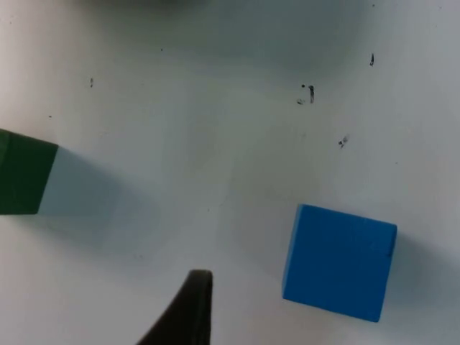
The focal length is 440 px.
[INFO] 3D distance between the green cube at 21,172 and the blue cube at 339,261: 7.6 inches
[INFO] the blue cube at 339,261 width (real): 2.0 inches
